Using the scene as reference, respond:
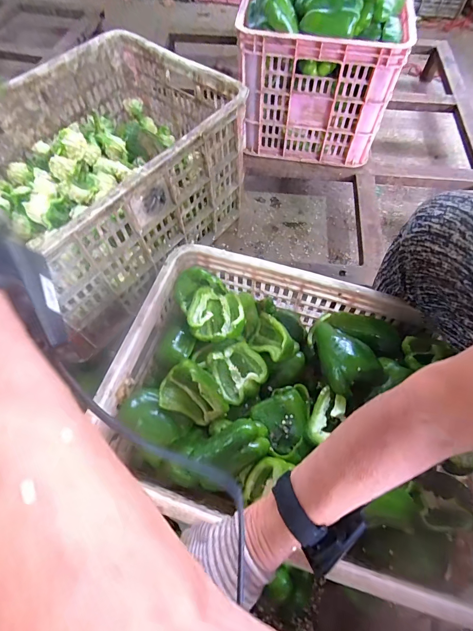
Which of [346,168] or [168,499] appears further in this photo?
[346,168]

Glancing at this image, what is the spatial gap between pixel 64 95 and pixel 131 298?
417 millimetres

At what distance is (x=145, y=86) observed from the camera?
27.63 inches

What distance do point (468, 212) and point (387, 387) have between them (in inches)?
9.86

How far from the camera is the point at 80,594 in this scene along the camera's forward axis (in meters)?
0.10

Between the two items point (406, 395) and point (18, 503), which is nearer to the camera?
point (18, 503)

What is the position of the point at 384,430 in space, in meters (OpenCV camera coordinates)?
(0.125, 0.095, 0.284)

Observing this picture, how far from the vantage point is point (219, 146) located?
59.1 centimetres

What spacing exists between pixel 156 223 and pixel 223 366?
0.878ft

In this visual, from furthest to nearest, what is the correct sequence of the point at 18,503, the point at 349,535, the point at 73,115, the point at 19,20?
1. the point at 19,20
2. the point at 73,115
3. the point at 349,535
4. the point at 18,503

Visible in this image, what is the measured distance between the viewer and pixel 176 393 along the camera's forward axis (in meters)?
0.48

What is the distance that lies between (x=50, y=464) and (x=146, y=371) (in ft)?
1.43

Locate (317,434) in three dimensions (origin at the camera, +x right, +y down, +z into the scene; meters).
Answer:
(0.110, 0.157, 0.457)

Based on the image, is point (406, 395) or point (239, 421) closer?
point (406, 395)

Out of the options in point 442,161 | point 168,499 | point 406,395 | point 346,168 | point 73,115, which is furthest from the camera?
point 442,161

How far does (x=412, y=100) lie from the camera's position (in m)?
1.00

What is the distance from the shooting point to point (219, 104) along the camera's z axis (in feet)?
1.98

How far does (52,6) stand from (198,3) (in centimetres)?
58.8

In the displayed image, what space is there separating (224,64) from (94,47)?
31.16 inches

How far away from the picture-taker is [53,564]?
105mm

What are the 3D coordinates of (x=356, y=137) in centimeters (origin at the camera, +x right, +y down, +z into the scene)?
(29.3, -43.3, 78.2)

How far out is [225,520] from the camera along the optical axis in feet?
1.22

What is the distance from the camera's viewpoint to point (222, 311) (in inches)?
22.34
